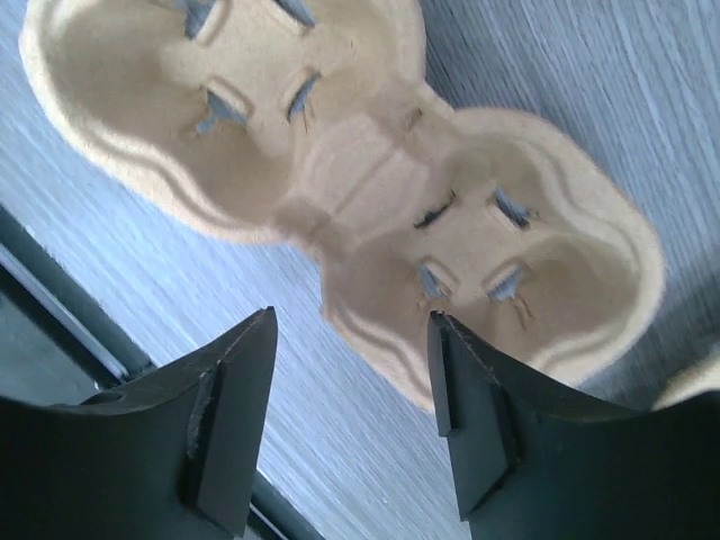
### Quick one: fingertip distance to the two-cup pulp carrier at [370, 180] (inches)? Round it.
roughly 2 inches

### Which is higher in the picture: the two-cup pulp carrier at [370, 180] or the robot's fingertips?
the two-cup pulp carrier at [370, 180]

